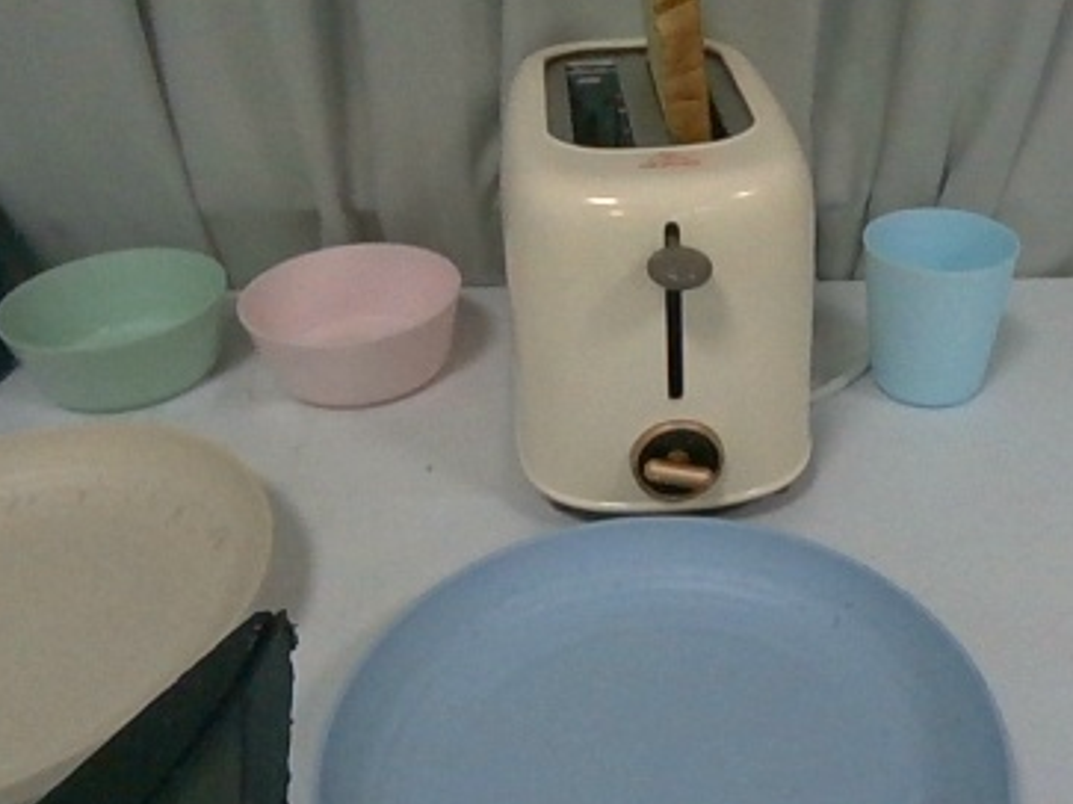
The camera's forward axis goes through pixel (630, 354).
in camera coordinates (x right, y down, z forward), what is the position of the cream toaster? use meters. [0.011, -0.038, 0.442]
